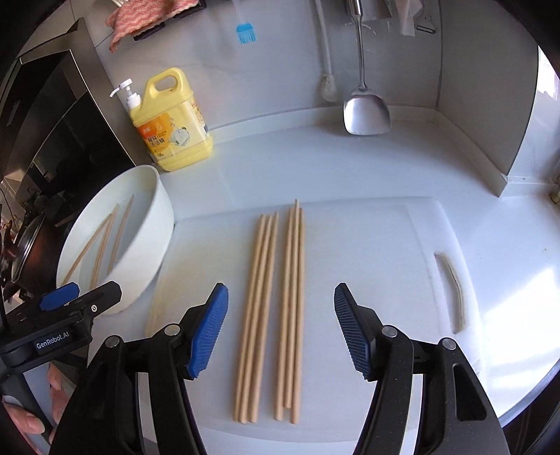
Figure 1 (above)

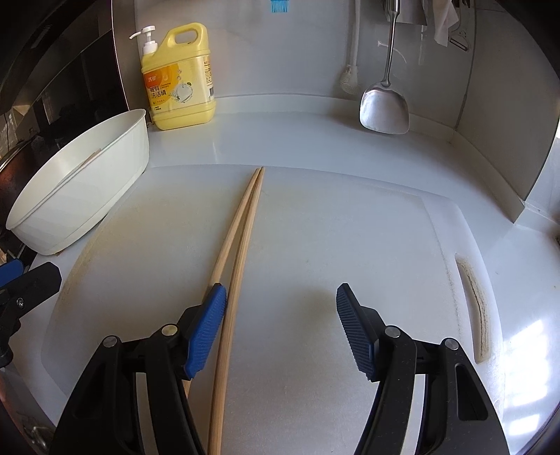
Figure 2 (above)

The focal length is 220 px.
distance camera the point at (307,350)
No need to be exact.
11 cm.
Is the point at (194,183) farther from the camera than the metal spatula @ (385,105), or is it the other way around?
The metal spatula @ (385,105).
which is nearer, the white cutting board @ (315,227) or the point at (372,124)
The white cutting board @ (315,227).
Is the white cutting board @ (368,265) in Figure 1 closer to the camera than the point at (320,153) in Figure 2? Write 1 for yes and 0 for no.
1
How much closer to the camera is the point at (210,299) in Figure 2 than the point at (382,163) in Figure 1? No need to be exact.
21 cm.
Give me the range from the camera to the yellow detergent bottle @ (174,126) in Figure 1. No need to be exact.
34 cm.
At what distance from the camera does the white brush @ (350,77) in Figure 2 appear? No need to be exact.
31 cm.
